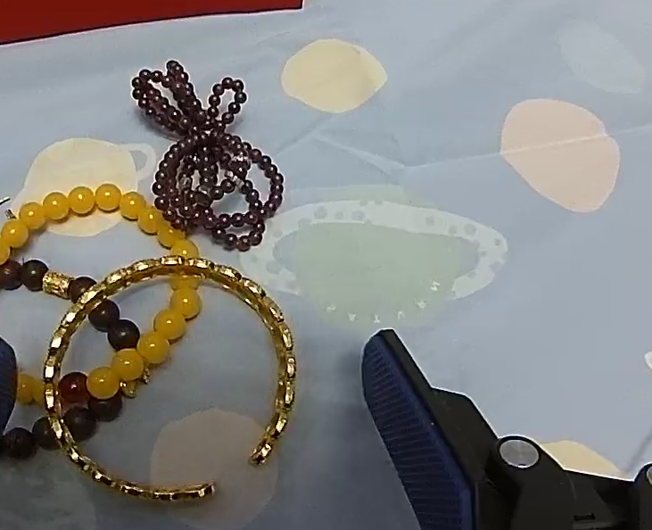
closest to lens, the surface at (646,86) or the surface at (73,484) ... The surface at (73,484)
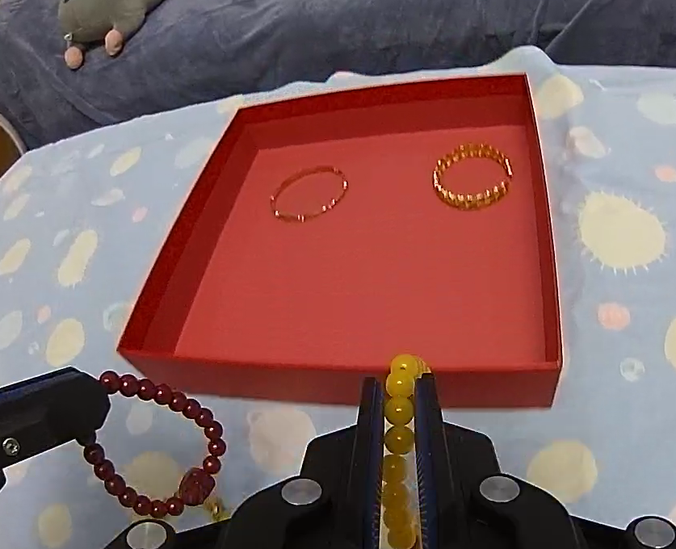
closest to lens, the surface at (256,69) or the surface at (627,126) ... The surface at (627,126)
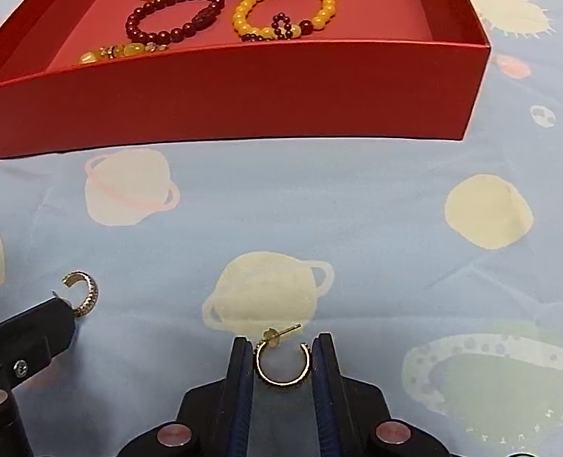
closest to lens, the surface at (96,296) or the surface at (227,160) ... The surface at (96,296)
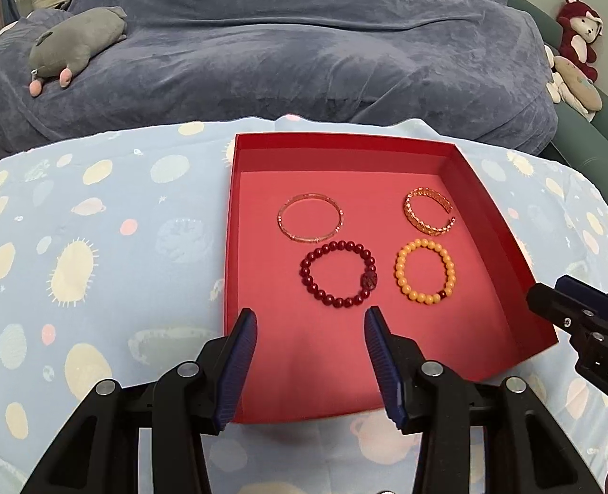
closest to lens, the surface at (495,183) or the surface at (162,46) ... The surface at (495,183)
